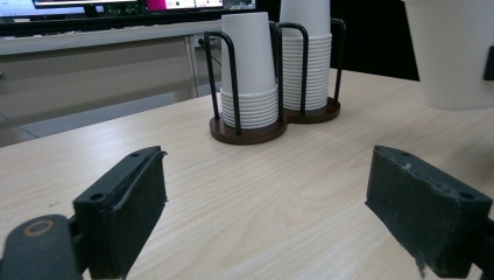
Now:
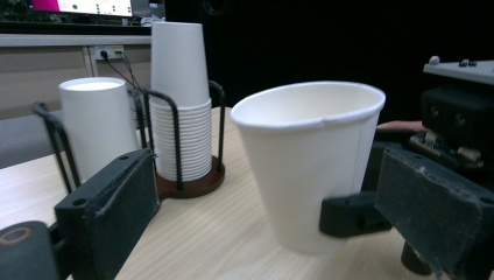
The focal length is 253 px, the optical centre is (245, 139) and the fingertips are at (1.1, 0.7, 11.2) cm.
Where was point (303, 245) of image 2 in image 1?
[461, 101]
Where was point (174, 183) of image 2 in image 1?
[297, 111]
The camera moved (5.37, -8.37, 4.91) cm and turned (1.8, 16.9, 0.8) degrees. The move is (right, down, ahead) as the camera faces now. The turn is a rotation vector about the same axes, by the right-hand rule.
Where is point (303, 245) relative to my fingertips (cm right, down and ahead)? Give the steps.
Match in image 1: (461, 101)
Lens distortion: small
Corrected for the turn = (461, 101) rotated by (-1.8, -16.9, -0.8) degrees = (355, 113)
Disparity in y = 113 - 245 = -132 px
Pixels from centre = 113 - 139 = -26 px
Depth = (focal length * move down - pixels from centre * move ahead) / disparity = (253 * (-8.37) - (-26) * 4.91) / (-132) = (-2117.61 - (-127.66)) / (-132) = -1989.95 / (-132) = 15.1 cm
Right of the camera = (x - centre x) * depth / focal length = (303 - 245) * 15.1 / 253 = 3.5 cm
Down from the camera = (y - centre y) * depth / focal length = (245 - 139) * 15.1 / 253 = 6.3 cm
From the fingertips = (right, down, depth) - fingertips = (3.5, 6.3, 15.1) - (1.1, 0.7, 11.2) = (2.4, 5.6, 3.9) cm
If I closed now, would that point be between the fingertips? no
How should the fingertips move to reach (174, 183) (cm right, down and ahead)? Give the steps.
Match in image 1: (297, 111)
Lens distortion: small
Corrected for the turn = (297, 111) rotated by (-1.8, -16.9, -0.8) degrees = (221, 119)
Disparity in y = 119 - 183 = -64 px
Pixels from centre = 119 - 139 = -20 px
Depth = (focal length * move down - pixels from centre * move ahead) / disparity = (253 * (-8.37) - (-20) * 4.91) / (-64) = (-2117.61 - (-98.2)) / (-64) = -2019.41 / (-64) = 31.6 cm
Right of the camera = (x - centre x) * depth / focal length = (174 - 245) * 31.6 / 253 = -8.9 cm
Down from the camera = (y - centre y) * depth / focal length = (183 - 139) * 31.6 / 253 = 5.5 cm
From the fingertips = (right, down, depth) - fingertips = (-8.9, 5.5, 31.6) - (1.1, 0.7, 11.2) = (-10.0, 4.8, 20.4) cm
If I closed now, would that point be between the fingertips? no
